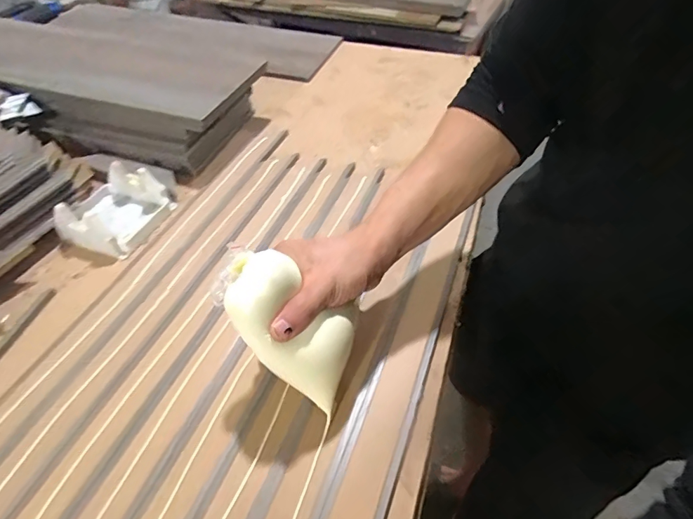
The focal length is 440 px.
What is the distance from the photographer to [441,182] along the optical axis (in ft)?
1.299

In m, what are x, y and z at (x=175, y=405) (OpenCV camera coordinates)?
(-0.155, 0.132, 0.401)

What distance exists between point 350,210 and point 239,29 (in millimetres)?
608

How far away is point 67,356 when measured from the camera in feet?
1.424

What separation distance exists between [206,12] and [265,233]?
1.661 m

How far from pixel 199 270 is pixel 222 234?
60 mm

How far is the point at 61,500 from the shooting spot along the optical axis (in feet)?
1.134

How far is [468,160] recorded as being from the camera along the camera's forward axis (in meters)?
0.396

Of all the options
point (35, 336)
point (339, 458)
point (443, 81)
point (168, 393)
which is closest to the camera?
point (339, 458)

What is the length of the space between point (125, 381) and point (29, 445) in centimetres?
8.5

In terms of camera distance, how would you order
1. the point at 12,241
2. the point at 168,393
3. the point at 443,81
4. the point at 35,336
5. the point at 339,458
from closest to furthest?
1. the point at 339,458
2. the point at 168,393
3. the point at 35,336
4. the point at 12,241
5. the point at 443,81

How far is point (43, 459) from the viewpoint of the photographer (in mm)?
368

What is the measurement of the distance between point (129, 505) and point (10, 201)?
0.395 meters

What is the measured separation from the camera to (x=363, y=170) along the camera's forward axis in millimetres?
635

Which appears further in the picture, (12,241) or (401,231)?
(12,241)

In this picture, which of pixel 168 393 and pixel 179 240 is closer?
pixel 168 393

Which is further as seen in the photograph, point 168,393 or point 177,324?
point 177,324

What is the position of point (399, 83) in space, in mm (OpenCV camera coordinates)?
(96, -322, 805)

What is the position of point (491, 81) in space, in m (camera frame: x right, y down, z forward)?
(0.130, -0.160, 0.396)

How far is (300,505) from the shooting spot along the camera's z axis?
339 millimetres

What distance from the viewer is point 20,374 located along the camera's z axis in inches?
16.69

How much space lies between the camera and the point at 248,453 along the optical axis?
367 mm

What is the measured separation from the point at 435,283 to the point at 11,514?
42.2 centimetres
